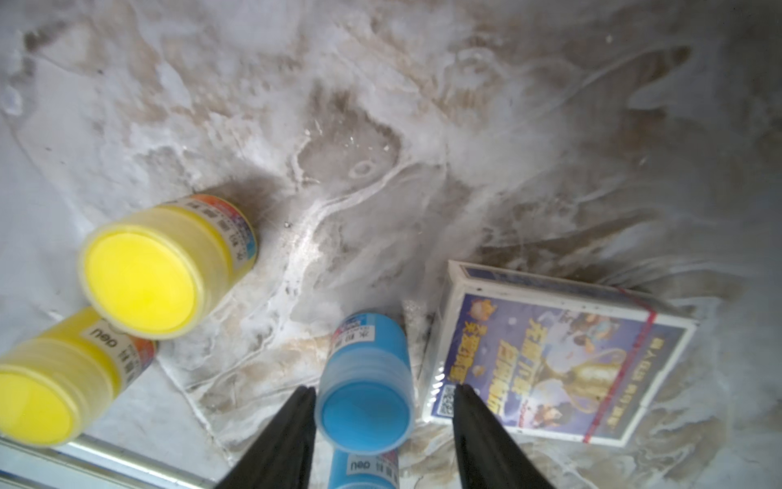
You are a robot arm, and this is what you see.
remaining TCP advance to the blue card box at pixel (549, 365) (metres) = 0.010
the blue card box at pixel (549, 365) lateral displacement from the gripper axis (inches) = 2.4 right
